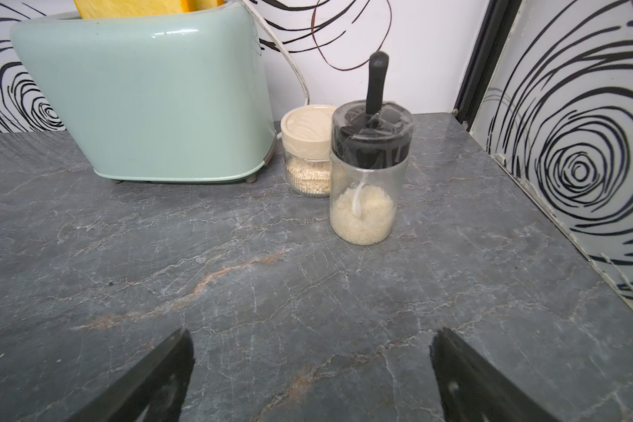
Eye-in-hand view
Q1. How far do you have to raise or lower the gripper, in its own frame, to point straight at the beige-lidded jar near (307, 158)? No need to be exact. Spell it out.
A1. up: one centimetre

Q2. left or right for the dark-topped jar near (366, 178)
A2. right

Q3. Looking at the wrist feed, should the fingers be moved up or down to point at the dark-topped jar near (366, 178)?
A3. up

Q4. What's the forward offset of the dark-topped jar near (366, 178) from the fingertips along the tool axis? No need to be exact. Spell it out.
A4. twelve centimetres

Q5. How far sideways must you move the gripper to be aligned with the beige-lidded jar near (307, 158)? No need to be exact. Spell it out.
A5. left: one centimetre

Q6. Distance from the jaw tips to the beige-lidded jar near (307, 158) along the approach axis? No need to be exact. Spell it out.
A6. eighteen centimetres

